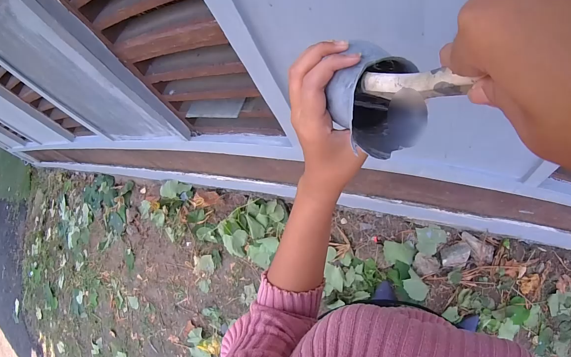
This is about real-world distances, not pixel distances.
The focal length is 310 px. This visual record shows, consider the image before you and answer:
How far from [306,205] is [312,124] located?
0.307 ft

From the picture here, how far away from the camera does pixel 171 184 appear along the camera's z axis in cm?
154.0

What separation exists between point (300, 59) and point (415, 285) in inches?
45.74

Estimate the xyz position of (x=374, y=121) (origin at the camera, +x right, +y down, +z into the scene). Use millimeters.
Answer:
(69, -46, 230)

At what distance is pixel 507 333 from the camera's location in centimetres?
91.9

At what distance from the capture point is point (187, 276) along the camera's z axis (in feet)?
4.760

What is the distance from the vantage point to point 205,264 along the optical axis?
1.450m

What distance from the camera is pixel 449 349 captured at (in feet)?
0.623

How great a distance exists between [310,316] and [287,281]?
60 millimetres

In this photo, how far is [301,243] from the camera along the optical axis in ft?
0.995

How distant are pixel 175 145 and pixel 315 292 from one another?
887 millimetres

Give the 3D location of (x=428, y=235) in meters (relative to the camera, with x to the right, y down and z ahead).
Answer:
(0.597, 0.228, 1.156)

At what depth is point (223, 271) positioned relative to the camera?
1.419 m

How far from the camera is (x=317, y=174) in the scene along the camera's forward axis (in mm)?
267

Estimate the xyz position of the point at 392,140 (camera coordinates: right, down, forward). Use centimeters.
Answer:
(7.6, -2.9, 21.0)

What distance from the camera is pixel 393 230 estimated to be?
1.197 metres
